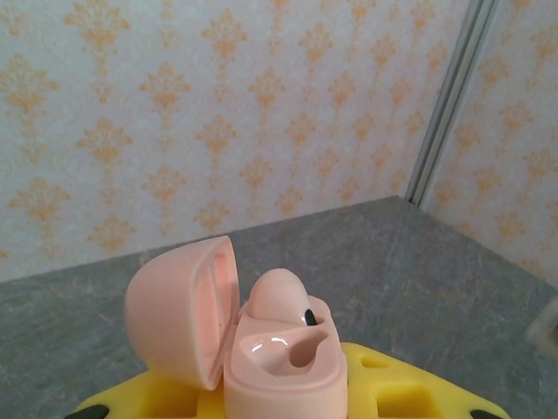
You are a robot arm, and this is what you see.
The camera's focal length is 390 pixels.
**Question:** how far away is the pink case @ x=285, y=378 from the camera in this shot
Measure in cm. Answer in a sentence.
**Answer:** The pink case @ x=285, y=378 is at a depth of 5.6 centimeters.

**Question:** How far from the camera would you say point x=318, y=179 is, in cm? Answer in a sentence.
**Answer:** The distance between the lens and point x=318, y=179 is 68.6 centimeters.

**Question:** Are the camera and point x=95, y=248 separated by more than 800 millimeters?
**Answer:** No

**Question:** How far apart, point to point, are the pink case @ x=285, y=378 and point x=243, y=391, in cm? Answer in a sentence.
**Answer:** The straight-line distance between the pink case @ x=285, y=378 and point x=243, y=391 is 0.6 centimeters.

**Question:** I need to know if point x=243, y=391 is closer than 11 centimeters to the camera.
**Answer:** Yes

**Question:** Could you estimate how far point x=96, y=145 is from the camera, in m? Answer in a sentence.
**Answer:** Point x=96, y=145 sits 0.446 meters from the camera.

